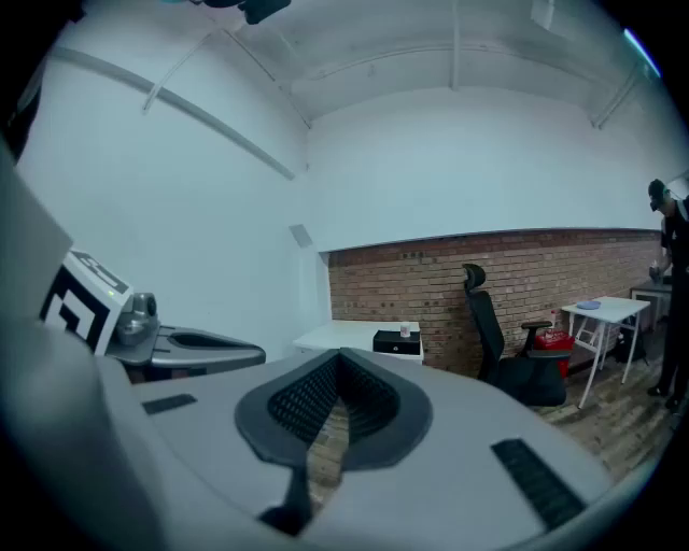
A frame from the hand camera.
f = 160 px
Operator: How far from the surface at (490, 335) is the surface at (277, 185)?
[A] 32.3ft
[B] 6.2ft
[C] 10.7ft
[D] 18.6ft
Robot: [B] 6.2ft
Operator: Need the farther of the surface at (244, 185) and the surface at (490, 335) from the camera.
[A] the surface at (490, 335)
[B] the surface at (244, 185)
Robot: [B] the surface at (244, 185)
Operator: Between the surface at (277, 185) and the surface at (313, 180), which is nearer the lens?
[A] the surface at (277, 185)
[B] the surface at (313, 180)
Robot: [A] the surface at (277, 185)
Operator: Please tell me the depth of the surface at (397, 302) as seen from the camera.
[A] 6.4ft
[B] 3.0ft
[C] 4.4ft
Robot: [C] 4.4ft
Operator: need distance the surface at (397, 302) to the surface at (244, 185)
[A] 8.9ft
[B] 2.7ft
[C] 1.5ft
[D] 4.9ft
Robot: [D] 4.9ft
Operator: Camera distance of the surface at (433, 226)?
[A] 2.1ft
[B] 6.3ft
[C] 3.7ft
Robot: [C] 3.7ft
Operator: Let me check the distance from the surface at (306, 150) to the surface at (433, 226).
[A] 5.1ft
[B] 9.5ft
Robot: [A] 5.1ft
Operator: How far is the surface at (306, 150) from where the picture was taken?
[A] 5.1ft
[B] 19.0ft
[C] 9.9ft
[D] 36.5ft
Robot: [A] 5.1ft
